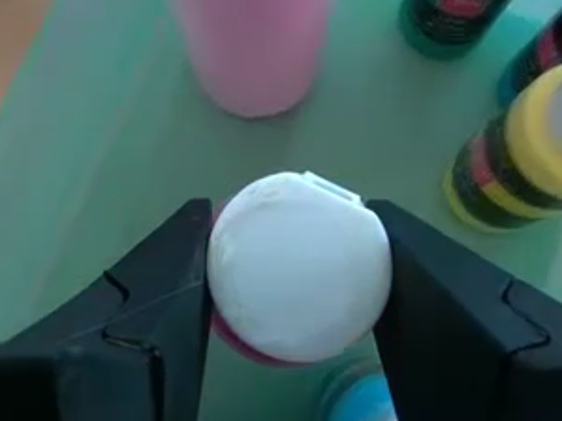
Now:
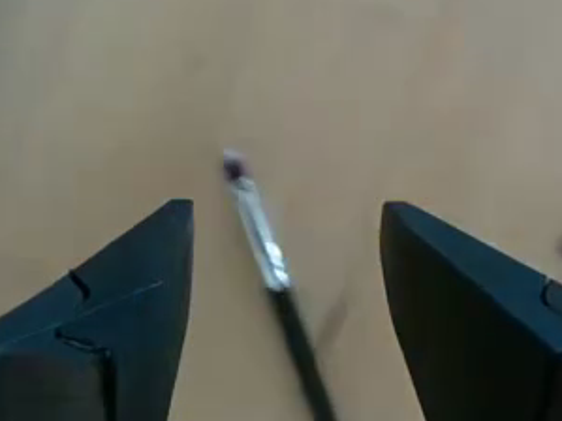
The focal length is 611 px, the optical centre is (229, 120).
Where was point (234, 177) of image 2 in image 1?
out of view
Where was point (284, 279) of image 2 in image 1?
out of view
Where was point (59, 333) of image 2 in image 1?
on the gripper
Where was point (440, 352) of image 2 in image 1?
on the gripper
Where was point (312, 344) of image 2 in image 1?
out of view
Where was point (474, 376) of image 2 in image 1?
on the gripper
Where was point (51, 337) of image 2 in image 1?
on the gripper
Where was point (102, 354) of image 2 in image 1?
on the gripper
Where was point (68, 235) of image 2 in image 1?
out of view
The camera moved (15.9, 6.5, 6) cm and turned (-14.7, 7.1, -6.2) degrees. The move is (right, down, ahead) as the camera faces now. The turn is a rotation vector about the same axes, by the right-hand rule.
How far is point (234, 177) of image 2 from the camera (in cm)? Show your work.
Match in image 1: out of view, so can't triangulate
Estimated depth ≈ 16.9 cm
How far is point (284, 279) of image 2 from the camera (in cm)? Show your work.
Match in image 1: out of view, so can't triangulate
Estimated depth ≈ 16.7 cm
